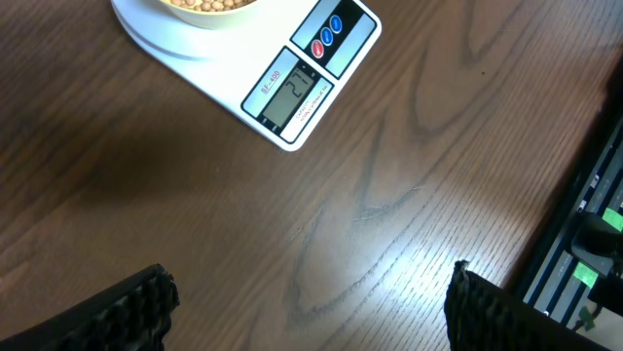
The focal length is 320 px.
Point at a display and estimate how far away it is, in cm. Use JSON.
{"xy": [295, 88], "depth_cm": 27.6}
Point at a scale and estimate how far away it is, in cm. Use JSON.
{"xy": [274, 66], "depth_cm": 27.1}
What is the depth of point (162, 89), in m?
0.28
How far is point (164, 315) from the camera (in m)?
0.10
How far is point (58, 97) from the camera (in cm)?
26.7
